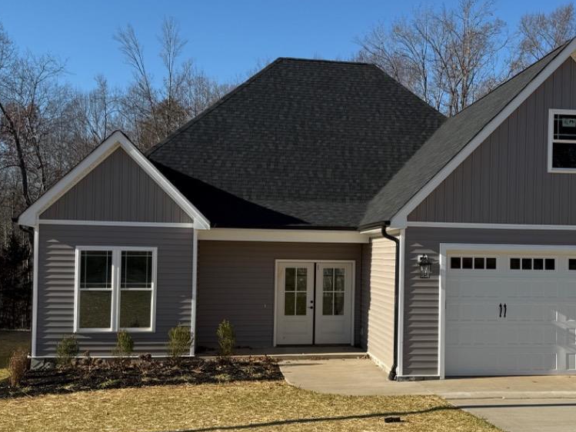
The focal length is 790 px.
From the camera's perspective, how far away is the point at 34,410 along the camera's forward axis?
1166 cm

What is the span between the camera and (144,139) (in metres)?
39.0

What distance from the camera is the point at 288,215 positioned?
1720 centimetres

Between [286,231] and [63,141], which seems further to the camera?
[63,141]

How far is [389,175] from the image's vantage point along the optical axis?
18592 mm

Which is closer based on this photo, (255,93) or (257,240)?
(257,240)

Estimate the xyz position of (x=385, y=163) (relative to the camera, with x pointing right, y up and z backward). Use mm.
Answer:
(2359, 1269, -18863)

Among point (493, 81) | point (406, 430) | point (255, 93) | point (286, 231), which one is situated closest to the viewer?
point (406, 430)

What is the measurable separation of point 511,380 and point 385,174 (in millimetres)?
6609

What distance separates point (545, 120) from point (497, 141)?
39.1 inches

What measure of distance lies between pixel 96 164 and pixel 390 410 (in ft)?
26.6

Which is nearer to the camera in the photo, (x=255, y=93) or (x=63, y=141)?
(x=255, y=93)

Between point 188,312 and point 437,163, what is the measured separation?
19.1 feet

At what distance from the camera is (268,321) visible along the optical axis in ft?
57.4

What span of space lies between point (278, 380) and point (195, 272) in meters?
3.51

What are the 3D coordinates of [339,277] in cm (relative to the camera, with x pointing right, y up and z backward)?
(118, -139, -1781)

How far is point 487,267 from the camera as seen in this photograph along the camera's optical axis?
14.1 m

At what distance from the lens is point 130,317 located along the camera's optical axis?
1615cm

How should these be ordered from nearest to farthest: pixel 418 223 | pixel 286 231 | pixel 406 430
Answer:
1. pixel 406 430
2. pixel 418 223
3. pixel 286 231

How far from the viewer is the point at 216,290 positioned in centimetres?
1742

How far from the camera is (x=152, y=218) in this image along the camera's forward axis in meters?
16.2

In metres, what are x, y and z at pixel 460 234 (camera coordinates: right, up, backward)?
(3.10, -0.34, -13.93)

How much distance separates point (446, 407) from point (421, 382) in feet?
7.37
